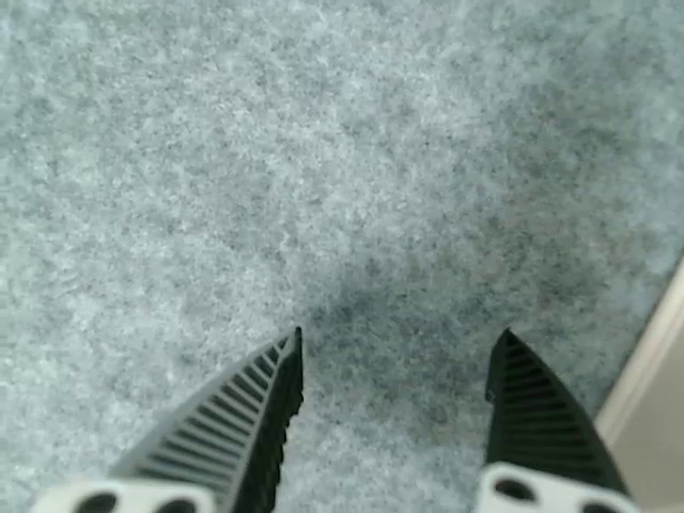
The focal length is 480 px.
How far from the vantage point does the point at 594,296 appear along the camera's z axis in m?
0.14

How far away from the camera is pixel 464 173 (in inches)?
5.25

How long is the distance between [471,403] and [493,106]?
88 millimetres

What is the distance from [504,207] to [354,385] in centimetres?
6.9

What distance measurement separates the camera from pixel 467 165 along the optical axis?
0.13 m

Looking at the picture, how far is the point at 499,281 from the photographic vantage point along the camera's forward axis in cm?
14.1

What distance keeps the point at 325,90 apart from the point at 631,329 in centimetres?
11.4

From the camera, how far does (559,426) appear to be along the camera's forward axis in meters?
0.09

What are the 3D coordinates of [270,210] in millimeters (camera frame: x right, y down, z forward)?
(-18, -12, 138)

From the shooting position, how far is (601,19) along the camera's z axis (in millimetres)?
122

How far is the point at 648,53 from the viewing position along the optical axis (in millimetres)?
124

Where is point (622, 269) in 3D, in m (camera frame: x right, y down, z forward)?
(0.083, 0.005, 0.139)

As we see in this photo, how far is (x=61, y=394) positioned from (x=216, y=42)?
0.383 ft

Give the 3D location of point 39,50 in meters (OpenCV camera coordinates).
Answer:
(-0.077, -0.053, 0.127)

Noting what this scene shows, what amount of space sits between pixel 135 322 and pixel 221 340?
26 mm

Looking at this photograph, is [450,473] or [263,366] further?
[450,473]

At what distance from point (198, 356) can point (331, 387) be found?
0.04 metres

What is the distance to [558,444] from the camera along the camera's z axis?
0.283ft

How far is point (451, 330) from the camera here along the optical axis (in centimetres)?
14.5
